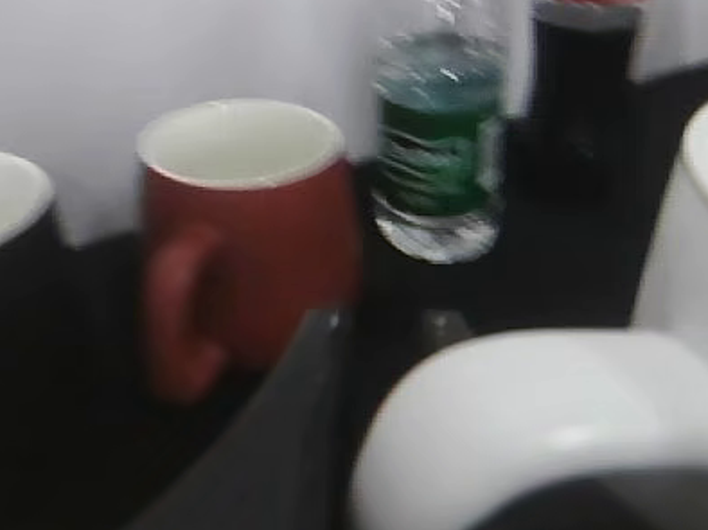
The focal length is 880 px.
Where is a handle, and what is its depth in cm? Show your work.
Position in the image: (185, 358)
Endpoints: (180, 231), (188, 403)
Apparent size = √((188 - 180)² + (403 - 231)²) = 172 px
Physical size ≈ 5.8 cm
Distance = focal length × physical size / apparent size = 880 × 5.8 / 172 = 29.7 cm
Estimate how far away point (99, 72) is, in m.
0.406
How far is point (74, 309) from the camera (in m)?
0.310
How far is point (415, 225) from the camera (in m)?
0.400
